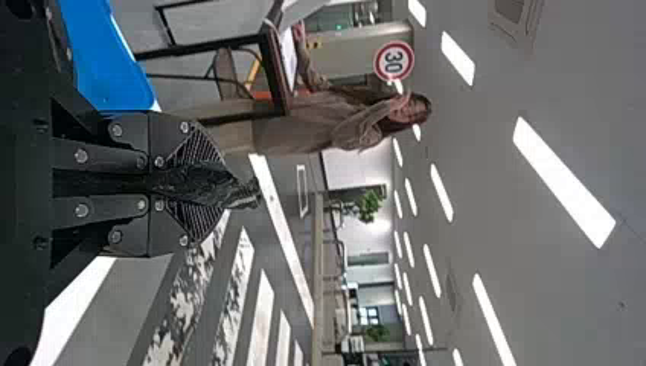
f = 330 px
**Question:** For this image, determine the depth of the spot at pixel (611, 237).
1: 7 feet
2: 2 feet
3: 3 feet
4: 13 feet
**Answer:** 1

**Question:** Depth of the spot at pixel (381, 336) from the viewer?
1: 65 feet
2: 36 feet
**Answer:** 2

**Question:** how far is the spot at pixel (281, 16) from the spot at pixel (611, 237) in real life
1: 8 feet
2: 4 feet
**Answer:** 1

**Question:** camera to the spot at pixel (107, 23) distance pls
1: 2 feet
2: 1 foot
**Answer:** 1

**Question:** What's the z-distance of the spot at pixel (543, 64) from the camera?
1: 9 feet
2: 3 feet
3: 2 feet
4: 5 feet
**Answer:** 1

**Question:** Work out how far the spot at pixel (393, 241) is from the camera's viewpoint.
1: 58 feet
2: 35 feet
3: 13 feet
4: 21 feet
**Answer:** 2

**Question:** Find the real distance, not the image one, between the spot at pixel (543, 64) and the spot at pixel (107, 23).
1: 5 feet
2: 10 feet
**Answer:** 2

